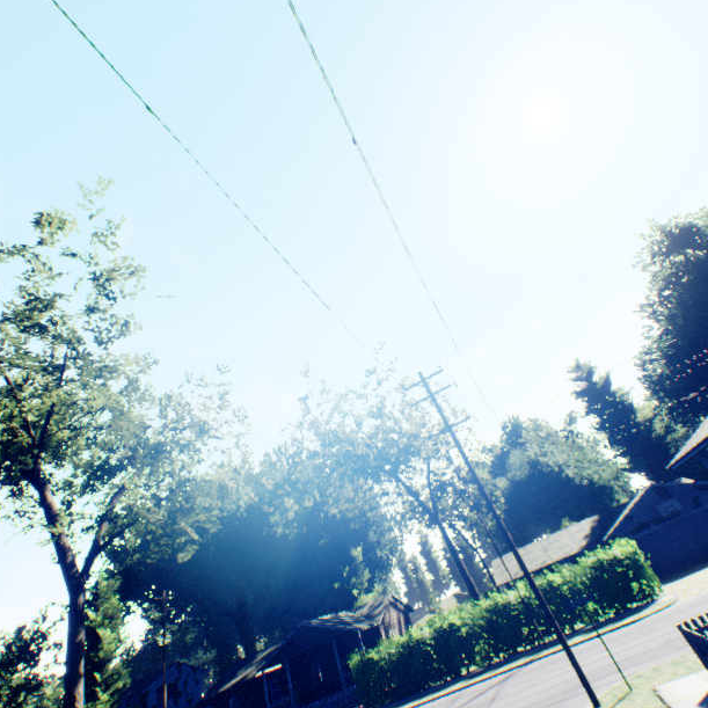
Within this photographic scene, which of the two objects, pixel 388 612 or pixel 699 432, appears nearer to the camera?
pixel 699 432

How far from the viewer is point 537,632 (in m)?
22.6

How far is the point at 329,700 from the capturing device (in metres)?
31.3

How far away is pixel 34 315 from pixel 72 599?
10.4 m

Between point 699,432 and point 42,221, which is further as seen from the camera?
point 42,221

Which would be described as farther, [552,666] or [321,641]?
[321,641]

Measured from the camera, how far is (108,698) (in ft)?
121

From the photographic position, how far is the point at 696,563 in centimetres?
2754

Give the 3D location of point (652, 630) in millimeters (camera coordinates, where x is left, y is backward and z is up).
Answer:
(-12622, -15789, -11708)

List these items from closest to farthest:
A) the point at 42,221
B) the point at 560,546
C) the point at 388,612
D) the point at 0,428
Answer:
1. the point at 42,221
2. the point at 0,428
3. the point at 560,546
4. the point at 388,612

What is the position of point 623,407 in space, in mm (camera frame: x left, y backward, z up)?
(-35470, -48675, -7054)

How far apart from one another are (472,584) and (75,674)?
107 ft

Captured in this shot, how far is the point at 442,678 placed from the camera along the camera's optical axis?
2370cm

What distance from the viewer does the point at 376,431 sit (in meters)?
40.8

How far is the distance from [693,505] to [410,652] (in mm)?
24983

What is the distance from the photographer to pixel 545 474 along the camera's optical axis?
61561 millimetres

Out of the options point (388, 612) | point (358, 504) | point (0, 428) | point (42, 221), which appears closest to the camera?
point (42, 221)

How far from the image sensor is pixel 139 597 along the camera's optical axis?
56246 millimetres

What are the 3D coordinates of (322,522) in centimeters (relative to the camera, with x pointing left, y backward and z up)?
(493, -5887, -2652)

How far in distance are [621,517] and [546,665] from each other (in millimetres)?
18636

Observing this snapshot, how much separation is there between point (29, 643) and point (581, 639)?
211 feet

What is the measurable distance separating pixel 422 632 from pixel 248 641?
49.8 m

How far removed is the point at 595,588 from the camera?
22.8 metres
